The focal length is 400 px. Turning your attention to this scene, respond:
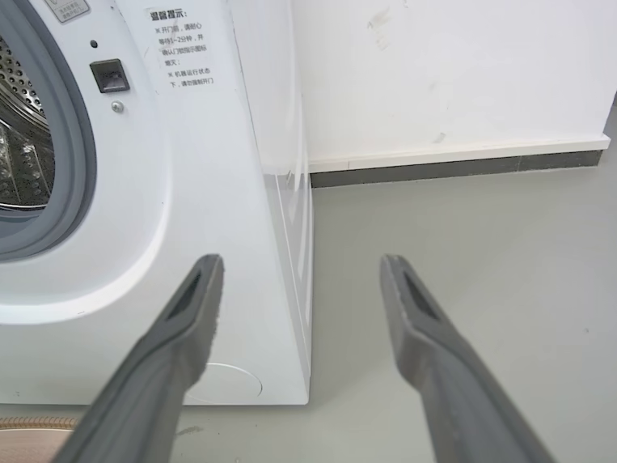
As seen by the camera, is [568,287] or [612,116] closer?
[568,287]

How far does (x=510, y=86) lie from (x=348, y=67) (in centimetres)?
33.9

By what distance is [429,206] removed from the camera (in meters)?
0.907

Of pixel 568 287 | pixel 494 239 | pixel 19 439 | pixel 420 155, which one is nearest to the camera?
pixel 19 439

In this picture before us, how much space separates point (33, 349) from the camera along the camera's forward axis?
18.69 inches

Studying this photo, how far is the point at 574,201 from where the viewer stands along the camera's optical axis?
2.797 feet

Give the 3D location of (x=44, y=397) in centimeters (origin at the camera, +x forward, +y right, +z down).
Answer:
(56.1, -39.4, 24.7)

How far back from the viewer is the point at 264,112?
1.090 feet

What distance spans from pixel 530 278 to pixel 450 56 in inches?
18.11

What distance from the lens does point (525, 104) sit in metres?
0.862

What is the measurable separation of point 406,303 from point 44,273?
17.72 inches

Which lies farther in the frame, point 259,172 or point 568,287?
point 568,287

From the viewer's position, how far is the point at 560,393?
543mm

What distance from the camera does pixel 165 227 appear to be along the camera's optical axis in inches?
13.66

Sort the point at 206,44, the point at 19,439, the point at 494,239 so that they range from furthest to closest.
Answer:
1. the point at 494,239
2. the point at 19,439
3. the point at 206,44

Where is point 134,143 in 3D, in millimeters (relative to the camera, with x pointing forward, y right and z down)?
(317, -141, -71)

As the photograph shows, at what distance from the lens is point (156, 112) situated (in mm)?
295

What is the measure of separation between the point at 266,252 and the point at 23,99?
0.627 metres

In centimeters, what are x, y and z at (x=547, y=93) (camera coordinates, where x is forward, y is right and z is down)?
(84.4, 50.0, -28.9)

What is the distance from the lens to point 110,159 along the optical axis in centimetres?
32.9

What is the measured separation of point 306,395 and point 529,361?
33.7 centimetres

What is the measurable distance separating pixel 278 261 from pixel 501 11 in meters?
0.704

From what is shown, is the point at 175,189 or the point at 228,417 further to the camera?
the point at 228,417
